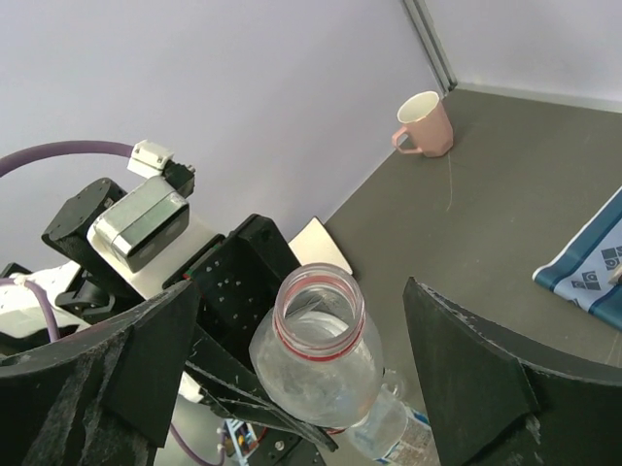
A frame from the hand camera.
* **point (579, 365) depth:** 7.3 centimeters
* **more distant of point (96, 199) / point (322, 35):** point (322, 35)
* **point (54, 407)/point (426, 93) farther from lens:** point (426, 93)
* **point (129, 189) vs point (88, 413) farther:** point (129, 189)
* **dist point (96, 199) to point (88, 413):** 21.0 centimeters
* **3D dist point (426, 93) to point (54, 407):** 77.7 centimeters
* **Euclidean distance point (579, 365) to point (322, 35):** 79.8 centimeters
